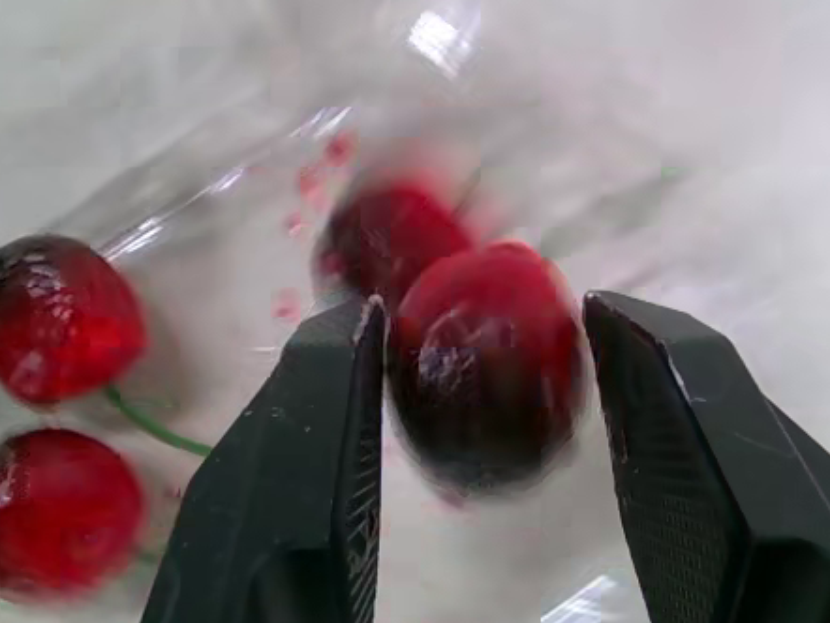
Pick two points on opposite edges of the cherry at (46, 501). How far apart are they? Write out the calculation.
True size ≈ 2.8 cm
Endpoints: (46, 430), (46, 601)
Size in the image = 601 − 430 = 171 px
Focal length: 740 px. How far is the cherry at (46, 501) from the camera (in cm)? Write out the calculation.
Depth = focal length × true size / size in the image = 740 × 2.8 / 171 = 12.1 cm
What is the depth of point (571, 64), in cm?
14.4
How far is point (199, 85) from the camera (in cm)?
14.9
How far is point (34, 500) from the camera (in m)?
0.119
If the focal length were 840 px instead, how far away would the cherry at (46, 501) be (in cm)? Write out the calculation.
Depth = focal length × true size / size in the image = 840 × 2.8 / 171 = 13.8 cm
